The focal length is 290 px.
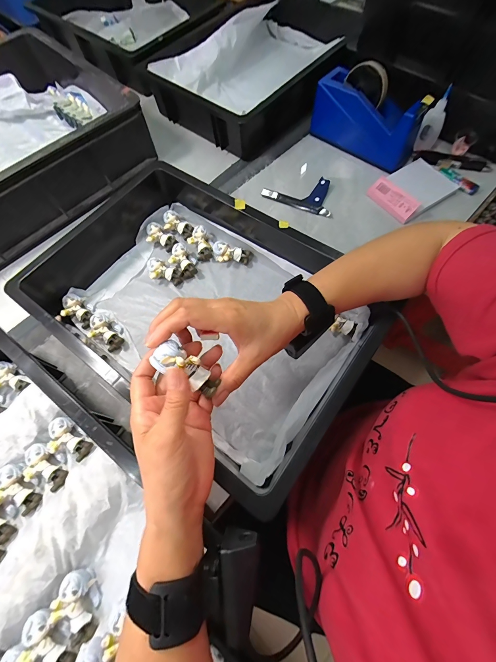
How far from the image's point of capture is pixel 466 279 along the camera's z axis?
0.260 meters

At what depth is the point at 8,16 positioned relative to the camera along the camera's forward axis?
52.29 inches

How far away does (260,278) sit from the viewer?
47.0 cm

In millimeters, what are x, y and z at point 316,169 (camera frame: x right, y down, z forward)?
(128, -303, 536)

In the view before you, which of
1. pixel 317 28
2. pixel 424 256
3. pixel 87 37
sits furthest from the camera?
pixel 87 37

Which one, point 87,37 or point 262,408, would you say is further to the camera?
point 87,37

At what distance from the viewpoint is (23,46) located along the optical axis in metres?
0.587

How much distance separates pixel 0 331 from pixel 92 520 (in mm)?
254

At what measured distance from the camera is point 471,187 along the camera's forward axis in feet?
1.486

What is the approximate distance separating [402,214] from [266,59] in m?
0.493

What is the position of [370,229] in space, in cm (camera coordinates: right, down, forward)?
(20.5, -16.9, 47.8)

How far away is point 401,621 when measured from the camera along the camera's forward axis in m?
0.179

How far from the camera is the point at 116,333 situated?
43.2 centimetres

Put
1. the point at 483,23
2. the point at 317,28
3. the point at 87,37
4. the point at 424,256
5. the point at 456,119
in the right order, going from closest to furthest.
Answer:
the point at 424,256, the point at 483,23, the point at 456,119, the point at 317,28, the point at 87,37

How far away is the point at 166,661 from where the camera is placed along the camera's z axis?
18.7cm

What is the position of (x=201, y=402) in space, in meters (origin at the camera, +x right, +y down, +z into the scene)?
(-0.044, 0.067, 0.268)

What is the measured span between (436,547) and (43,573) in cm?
38.6

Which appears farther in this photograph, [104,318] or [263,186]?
[263,186]

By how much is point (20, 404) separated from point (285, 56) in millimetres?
821

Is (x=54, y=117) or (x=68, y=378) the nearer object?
(x=68, y=378)

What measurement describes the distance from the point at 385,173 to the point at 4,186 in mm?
618

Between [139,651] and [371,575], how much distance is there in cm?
16.6

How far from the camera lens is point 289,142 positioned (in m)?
0.590
